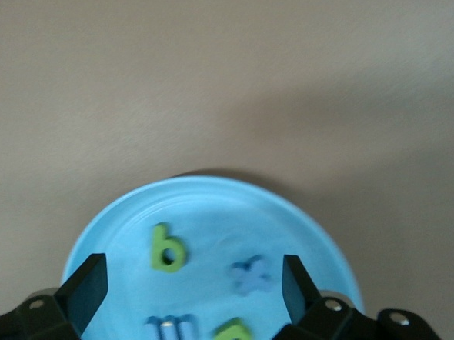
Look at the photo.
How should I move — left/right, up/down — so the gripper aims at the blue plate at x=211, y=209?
9 mm right; 24 mm up
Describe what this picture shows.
A robot gripper is held over a round blue plate with a few small green and blue pieces on it, including a green letter b, against a plain beige-grey surface.
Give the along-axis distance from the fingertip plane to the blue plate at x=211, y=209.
Around 42 mm
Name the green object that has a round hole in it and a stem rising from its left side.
A letter b
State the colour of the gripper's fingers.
Black
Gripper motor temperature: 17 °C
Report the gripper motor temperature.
17 °C
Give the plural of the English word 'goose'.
Geese
